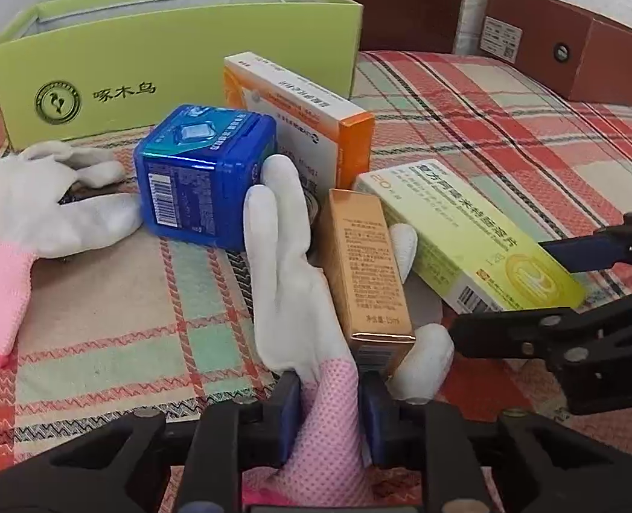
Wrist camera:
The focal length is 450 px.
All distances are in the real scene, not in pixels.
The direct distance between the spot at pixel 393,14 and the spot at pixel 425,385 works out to forty-eight centimetres.
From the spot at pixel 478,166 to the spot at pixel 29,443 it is thirty-two centimetres.
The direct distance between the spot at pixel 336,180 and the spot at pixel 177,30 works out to seventeen centimetres.
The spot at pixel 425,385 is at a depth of fifteen centimetres.
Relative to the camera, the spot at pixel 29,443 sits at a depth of thirteen centimetres.
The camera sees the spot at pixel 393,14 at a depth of forty-nine centimetres.
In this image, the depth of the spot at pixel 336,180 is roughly twenty-two centimetres.
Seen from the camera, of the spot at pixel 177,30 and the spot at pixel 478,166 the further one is the spot at pixel 478,166.
